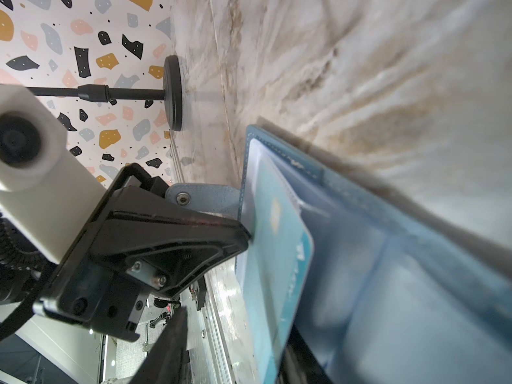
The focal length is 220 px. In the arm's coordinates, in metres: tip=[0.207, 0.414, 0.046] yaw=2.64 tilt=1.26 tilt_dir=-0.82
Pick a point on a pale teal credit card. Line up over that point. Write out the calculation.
Pale teal credit card: pixel (269, 314)
Spot straight below the gripper: (256, 311)
Offset right in the image ≈ 0.014 m
Offset up in the image ≈ 0.009 m
Image right, in the arm's axes = (cos(yaw), sin(yaw)) = (cos(2.64), sin(2.64)) = (-0.877, 0.481)
Image up, in the arm's axes = (-sin(yaw), cos(yaw)) = (-0.481, -0.877)
Move = offset right × image right + offset up × image up = 0.014 × (-0.877, 0.481) + 0.009 × (-0.481, -0.877) = (-0.017, -0.001) m
Goal = tip + move = (0.207, 0.414) + (-0.017, -0.001) = (0.190, 0.413) m
Length of the move = √((-0.017)² + (-0.001)²) = 0.017 m
Lined up before the move (within 0.02 m)? 0.017 < 0.02, so yes
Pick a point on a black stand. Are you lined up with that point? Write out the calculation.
Black stand: pixel (98, 93)
Spot straight below the gripper: (256, 311)
Offset right in the image ≈ -0.327 m
Offset up in the image ≈ 0.154 m
Image right, in the arm's axes = (cos(yaw), sin(yaw)) = (cos(2.64), sin(2.64)) = (-0.877, 0.481)
Image up, in the arm's axes = (-sin(yaw), cos(yaw)) = (-0.481, -0.877)
Move = offset right × image right + offset up × image up = -0.327 × (-0.877, 0.481) + 0.154 × (-0.481, -0.877) = (0.213, -0.292) m
Goal = tip + move = (0.207, 0.414) + (0.213, -0.292) = (0.420, 0.122) m
Length of the move = √(0.213² + (-0.292)²) = 0.361 m
Lined up (within 0.02 m)? 0.361 ≥ 0.02, so no
